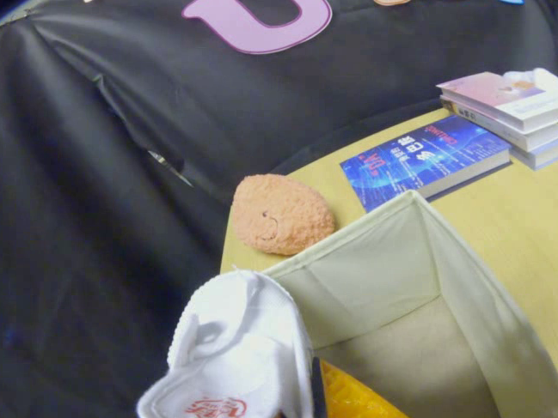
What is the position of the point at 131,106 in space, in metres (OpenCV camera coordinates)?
(-0.381, -0.324, 0.624)

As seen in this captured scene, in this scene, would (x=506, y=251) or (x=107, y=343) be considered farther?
(x=107, y=343)

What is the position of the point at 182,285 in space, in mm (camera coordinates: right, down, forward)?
(-241, 207, 644)

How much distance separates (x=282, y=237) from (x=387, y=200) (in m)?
0.158

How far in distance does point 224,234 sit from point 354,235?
64.3 cm

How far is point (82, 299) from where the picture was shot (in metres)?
0.383

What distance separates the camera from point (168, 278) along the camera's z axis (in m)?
0.617

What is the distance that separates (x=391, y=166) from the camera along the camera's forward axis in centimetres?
42.8

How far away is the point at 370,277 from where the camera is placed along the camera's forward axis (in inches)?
8.40

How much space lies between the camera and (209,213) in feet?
2.571

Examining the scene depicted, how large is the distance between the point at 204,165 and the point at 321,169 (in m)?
0.330

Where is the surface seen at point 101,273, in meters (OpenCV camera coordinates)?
(-0.340, 0.121, 0.446)

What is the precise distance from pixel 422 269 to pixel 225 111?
636 mm

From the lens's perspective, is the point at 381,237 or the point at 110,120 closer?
the point at 381,237

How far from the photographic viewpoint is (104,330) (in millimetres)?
386

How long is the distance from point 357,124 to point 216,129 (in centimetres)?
37.1

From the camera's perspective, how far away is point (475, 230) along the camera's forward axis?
294mm

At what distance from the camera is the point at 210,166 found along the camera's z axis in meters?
0.757

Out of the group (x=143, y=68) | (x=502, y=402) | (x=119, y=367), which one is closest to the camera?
(x=502, y=402)

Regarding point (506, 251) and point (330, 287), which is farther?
point (506, 251)

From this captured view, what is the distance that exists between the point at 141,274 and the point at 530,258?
673 mm

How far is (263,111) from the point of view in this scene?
0.690 meters

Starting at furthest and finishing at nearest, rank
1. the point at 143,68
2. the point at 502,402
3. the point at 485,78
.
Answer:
the point at 143,68 → the point at 485,78 → the point at 502,402
